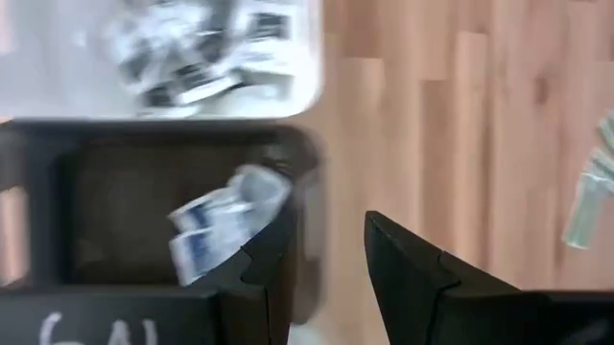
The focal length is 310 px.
Suppose you drive the end effector forward by 2.7 in. Would you still come up short of the dark bin seen at 106,173?
a: No
b: Yes
=> b: Yes
Which way should I jog the tool to line it up with the dark bin seen at 106,173, left or right?
a: left
b: right
=> a: left
